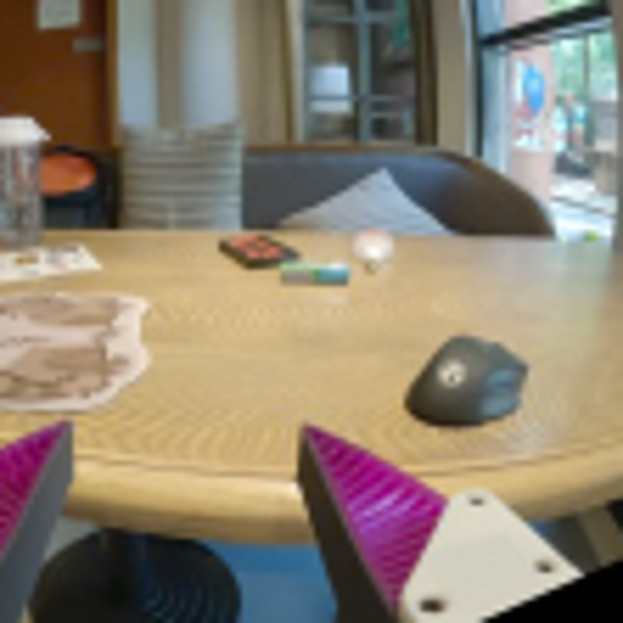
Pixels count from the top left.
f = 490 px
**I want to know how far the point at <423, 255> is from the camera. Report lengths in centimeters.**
Approximately 75.8 centimeters

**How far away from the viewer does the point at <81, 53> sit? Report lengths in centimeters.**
Approximately 258.8 centimeters

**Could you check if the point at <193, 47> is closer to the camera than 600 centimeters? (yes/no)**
Yes

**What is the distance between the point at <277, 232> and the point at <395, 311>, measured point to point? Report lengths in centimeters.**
Approximately 40.5 centimeters

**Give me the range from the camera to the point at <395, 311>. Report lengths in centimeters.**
Approximately 52.9 centimeters

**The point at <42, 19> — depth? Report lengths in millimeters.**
Approximately 2426 millimeters

